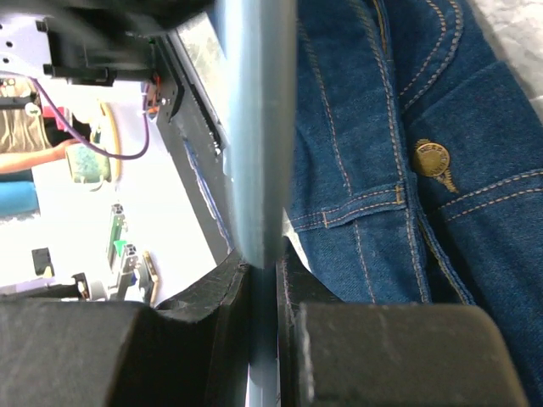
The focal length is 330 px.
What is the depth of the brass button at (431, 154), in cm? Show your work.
True size ~ 1.6 cm
Edge pixels: (431, 142), (431, 176)
Size in the image = 176 - 142 = 34 px
Depth = focal length * true size / size in the image = 330 * 1.6 / 34 = 15.5 cm
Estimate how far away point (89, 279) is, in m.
0.975
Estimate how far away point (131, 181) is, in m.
0.737
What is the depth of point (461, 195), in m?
0.154
